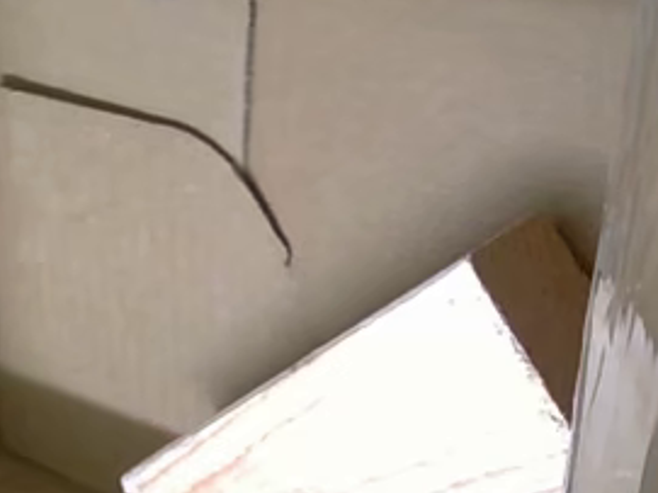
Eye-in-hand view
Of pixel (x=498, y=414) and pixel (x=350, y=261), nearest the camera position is pixel (x=498, y=414).
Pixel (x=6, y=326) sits 31.4cm from the camera.
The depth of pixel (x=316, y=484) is 20.8cm.
